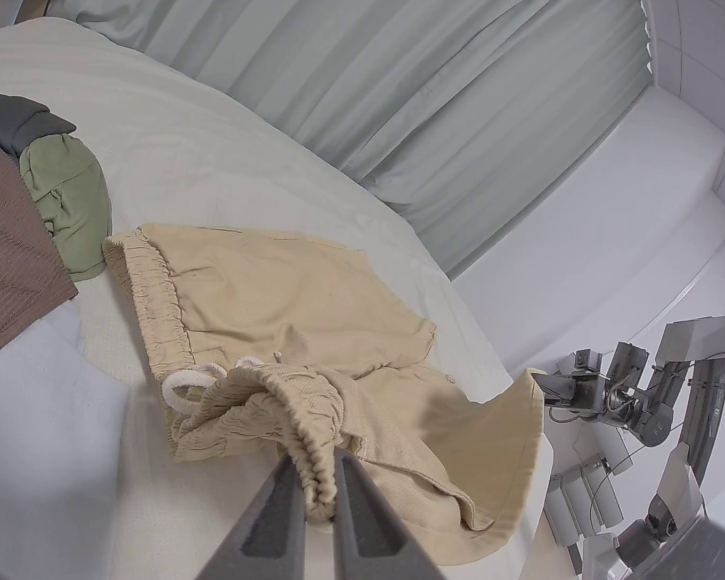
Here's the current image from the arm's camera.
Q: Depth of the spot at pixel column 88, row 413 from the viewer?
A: 85 millimetres
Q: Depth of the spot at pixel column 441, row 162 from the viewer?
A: 1447 millimetres
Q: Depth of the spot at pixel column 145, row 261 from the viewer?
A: 149 millimetres
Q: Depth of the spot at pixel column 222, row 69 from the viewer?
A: 759 millimetres
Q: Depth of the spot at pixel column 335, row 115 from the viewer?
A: 1108 millimetres
